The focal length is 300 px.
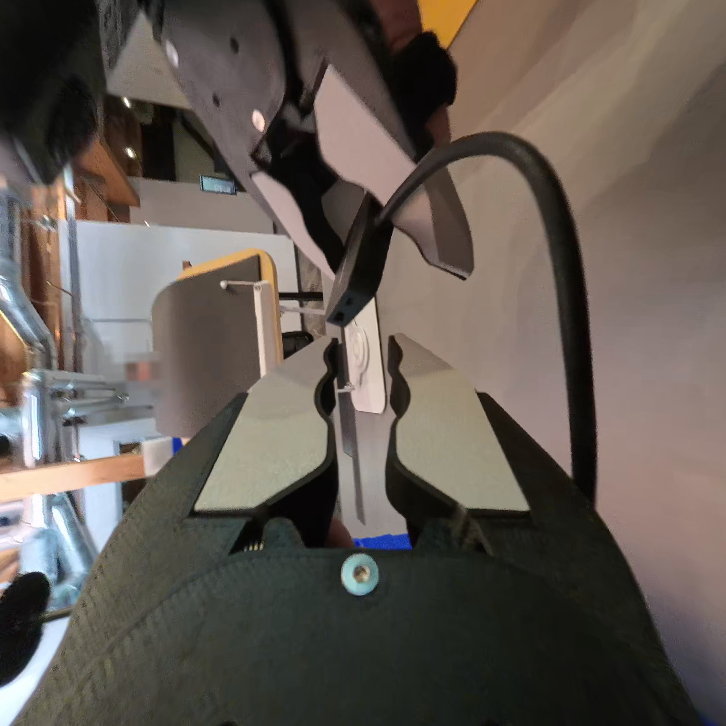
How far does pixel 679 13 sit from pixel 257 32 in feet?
0.625

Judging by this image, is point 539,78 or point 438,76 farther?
point 539,78

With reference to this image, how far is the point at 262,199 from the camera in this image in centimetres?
17.2

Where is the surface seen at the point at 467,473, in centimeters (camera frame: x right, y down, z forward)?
(2.4, 2.5, 6.9)

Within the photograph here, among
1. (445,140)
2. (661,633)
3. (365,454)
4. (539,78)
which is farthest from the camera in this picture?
(365,454)

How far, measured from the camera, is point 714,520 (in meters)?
0.141

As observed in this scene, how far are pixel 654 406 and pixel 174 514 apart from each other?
21.4 centimetres

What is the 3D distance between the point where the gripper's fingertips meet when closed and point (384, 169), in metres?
0.069

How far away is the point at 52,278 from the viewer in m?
3.357

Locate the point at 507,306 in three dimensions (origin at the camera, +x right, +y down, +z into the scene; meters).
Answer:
(0.116, -0.045, 0.243)

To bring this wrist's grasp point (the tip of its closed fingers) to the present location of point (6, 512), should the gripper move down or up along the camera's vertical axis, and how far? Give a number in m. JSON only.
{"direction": "down", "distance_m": 1.208}

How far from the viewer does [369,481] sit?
22.56 inches

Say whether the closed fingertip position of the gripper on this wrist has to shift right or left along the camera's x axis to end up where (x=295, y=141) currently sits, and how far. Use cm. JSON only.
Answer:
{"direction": "left", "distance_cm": 3.4}

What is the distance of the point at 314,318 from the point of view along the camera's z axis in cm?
424.9

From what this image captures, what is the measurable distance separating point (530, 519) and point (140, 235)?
18.191ft

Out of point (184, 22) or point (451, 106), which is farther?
point (451, 106)

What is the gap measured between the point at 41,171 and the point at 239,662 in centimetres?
12.5

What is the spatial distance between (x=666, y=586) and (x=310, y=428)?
0.215 m

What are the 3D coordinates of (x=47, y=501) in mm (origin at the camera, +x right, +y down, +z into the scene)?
(-2485, 1093, 2396)

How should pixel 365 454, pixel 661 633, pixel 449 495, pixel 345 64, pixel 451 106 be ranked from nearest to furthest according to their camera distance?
pixel 449 495 → pixel 345 64 → pixel 661 633 → pixel 451 106 → pixel 365 454

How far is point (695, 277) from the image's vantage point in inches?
5.55

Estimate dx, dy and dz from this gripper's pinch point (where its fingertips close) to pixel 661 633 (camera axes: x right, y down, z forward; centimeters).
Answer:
(16.0, 15.5, 2.0)

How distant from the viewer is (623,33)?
6.25 inches

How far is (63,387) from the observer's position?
2.785 m

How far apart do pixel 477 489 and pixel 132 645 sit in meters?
0.062

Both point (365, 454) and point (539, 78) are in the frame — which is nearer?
point (539, 78)

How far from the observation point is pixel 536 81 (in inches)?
8.08
